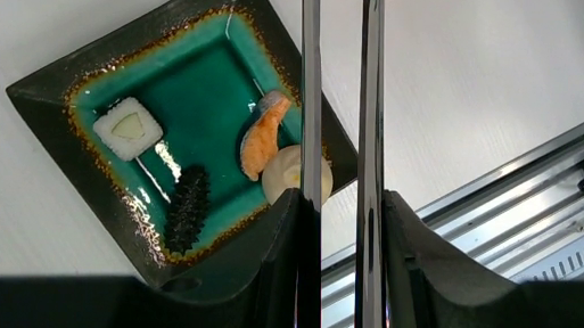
Q: Give the pixel coordinates of the beige disc. Write 'skip' for anything that's not in the picture.
A: (284, 173)
